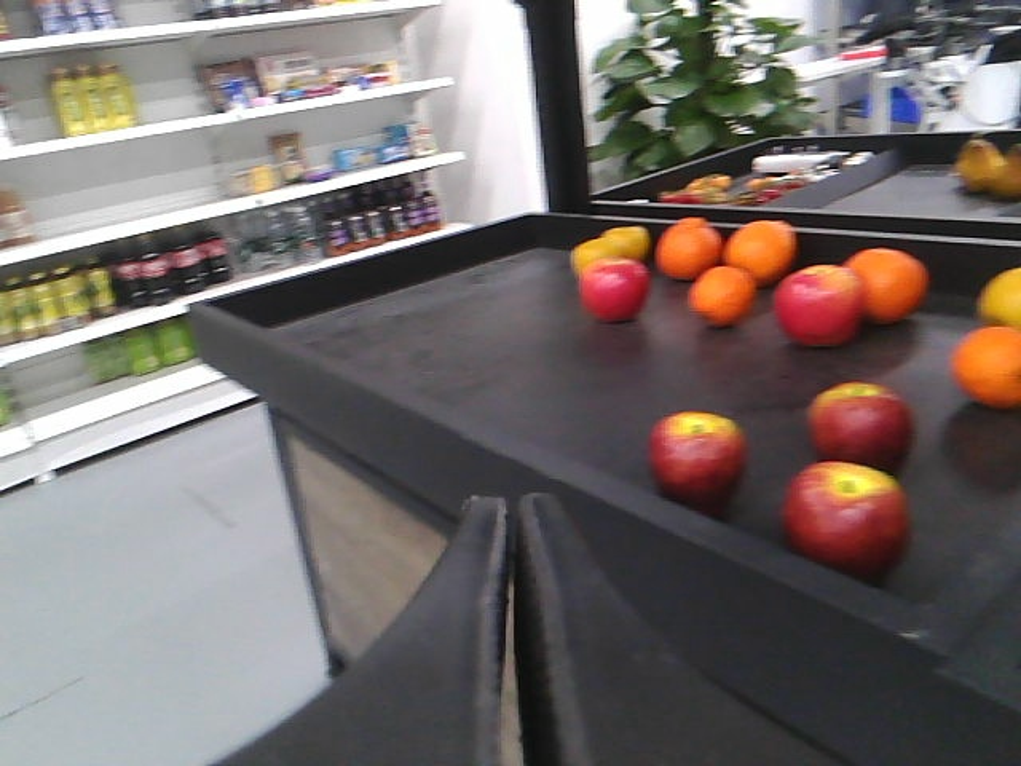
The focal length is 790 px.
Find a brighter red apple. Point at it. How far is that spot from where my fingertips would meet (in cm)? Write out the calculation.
Where the fingertips would meet: at (506, 557), depth ~ 12.0 cm
Brighter red apple: at (820, 299), depth ~ 88.4 cm
Forward = object depth - fingertip depth = 88.4 - 12.0 = 76.4 cm
Right of the fingertips ~ 35.2 cm
Down from the fingertips ~ -9.9 cm
Straight-line distance = sqrt(forward**2 + right**2 + down**2) = sqrt(76.4**2 + 35.2**2 + (-9.9)**2) = 84.7 cm
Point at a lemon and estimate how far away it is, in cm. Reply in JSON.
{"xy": [1001, 294], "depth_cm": 82.3}
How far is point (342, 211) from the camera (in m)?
3.243
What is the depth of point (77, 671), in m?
1.659
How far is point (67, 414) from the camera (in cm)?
271.6
